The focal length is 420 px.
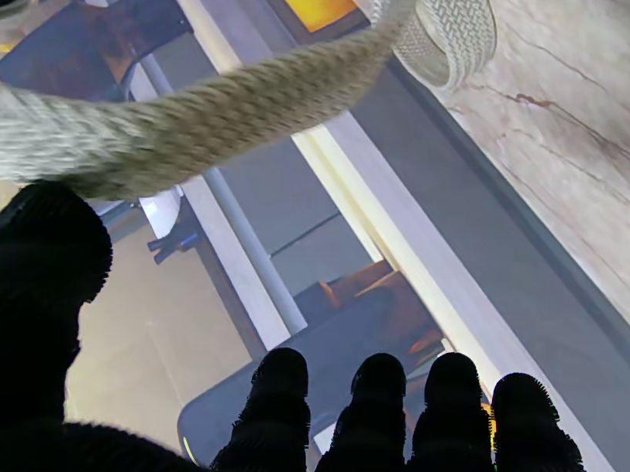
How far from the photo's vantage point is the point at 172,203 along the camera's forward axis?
0.473m

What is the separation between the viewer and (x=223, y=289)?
429 millimetres

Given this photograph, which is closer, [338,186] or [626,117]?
[626,117]

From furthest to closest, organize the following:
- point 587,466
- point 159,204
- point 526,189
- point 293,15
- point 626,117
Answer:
point 293,15 → point 159,204 → point 526,189 → point 587,466 → point 626,117

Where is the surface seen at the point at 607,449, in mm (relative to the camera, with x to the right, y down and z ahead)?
(229, 168, 309)

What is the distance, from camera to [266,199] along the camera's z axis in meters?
0.450

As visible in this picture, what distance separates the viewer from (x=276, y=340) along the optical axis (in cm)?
40.0

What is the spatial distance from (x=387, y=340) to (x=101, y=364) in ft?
0.924

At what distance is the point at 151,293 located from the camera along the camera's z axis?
1.462ft

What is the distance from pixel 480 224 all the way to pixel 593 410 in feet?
0.587

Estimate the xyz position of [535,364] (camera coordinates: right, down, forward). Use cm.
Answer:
(18.6, 10.8, 33.9)

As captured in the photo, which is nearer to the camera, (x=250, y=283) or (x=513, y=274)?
(x=513, y=274)

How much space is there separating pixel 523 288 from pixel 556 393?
0.294 ft

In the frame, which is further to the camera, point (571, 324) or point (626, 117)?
point (571, 324)

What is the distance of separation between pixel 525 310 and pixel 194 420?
312mm

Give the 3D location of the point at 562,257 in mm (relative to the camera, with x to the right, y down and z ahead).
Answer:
(223, 19, 362)

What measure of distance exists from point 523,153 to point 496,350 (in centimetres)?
16.7

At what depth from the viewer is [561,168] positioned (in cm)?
28.4

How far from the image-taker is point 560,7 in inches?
7.26

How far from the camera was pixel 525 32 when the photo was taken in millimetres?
221

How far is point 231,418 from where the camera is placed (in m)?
0.385

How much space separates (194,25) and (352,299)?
0.397m

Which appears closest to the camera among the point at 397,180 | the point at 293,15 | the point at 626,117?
the point at 626,117
